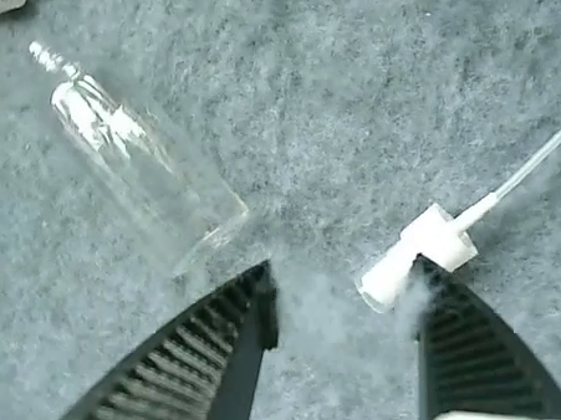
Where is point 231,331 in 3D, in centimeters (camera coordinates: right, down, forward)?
(-0.9, 2.3, 10.9)

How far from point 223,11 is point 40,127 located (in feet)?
0.337

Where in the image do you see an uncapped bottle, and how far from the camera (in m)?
[134,162], 0.247 m

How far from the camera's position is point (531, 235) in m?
0.199

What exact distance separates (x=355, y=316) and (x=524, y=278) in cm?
6.4

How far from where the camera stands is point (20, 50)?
26.0 cm

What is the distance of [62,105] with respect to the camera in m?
0.256

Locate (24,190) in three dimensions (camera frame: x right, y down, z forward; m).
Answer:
(-0.120, -0.009, 0.267)

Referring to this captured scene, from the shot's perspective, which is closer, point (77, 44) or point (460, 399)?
point (460, 399)

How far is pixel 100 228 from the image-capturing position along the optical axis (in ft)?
0.840

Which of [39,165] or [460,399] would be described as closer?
[460,399]

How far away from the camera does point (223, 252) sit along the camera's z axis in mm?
238

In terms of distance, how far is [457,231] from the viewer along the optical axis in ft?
0.635

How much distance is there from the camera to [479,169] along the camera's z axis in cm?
20.2

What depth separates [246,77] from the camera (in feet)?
0.743

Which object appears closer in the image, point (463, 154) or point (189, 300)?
point (463, 154)

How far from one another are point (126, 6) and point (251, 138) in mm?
80

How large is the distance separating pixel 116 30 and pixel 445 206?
15.7cm
